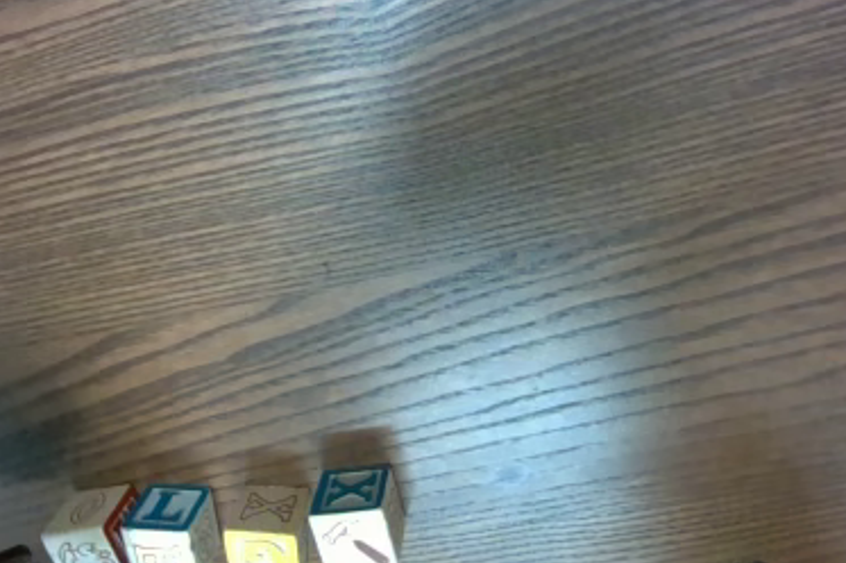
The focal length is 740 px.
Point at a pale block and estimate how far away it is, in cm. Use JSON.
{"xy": [171, 527], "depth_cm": 29.8}
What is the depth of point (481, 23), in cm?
22.5
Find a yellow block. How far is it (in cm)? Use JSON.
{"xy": [261, 552], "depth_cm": 29.4}
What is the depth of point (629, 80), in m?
0.227
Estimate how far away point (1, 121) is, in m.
0.260
